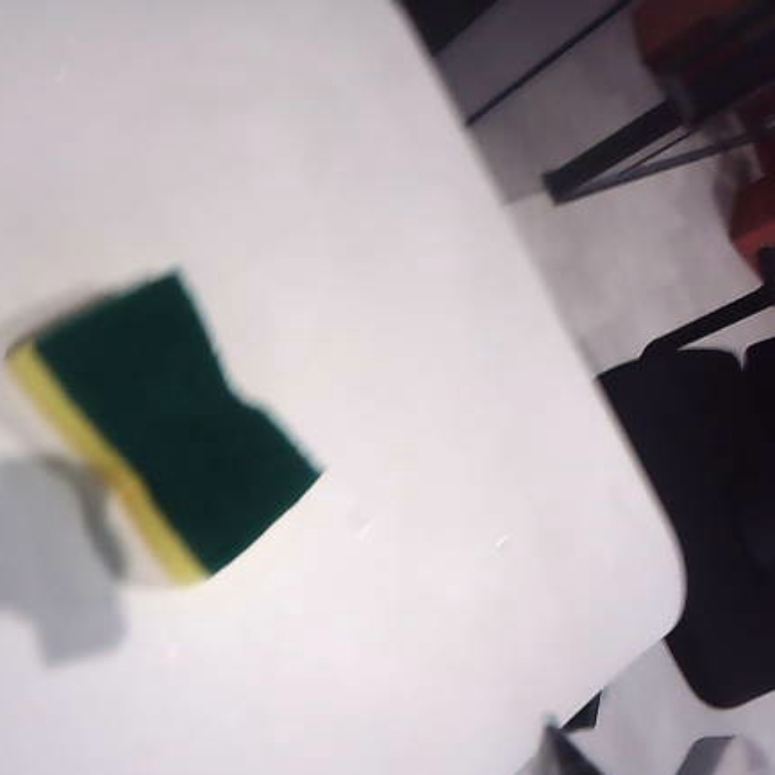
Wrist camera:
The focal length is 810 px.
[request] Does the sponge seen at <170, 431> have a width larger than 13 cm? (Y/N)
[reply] N
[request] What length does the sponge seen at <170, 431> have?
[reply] around 10.3 cm
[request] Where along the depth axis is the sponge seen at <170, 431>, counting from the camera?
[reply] around 29.5 cm
